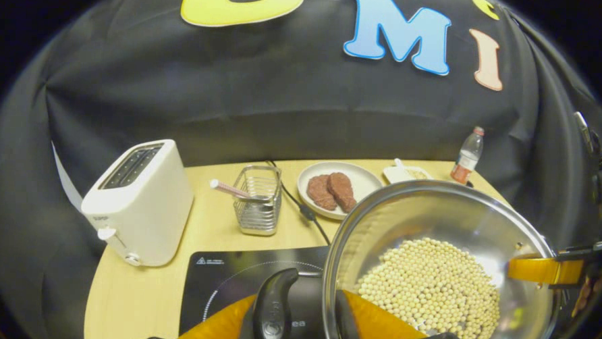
Next: point [396, 256] or point [237, 225], which is closer to the camera?
=> Point [396, 256]
From where the camera stands, is point [376, 57] or the toaster closer? If something is missing from the image, reply absent.
=> The toaster
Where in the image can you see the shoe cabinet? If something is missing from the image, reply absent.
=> absent
Which one is less deep in the scene, point [377, 291] or point [275, 332]?
=> Point [275, 332]
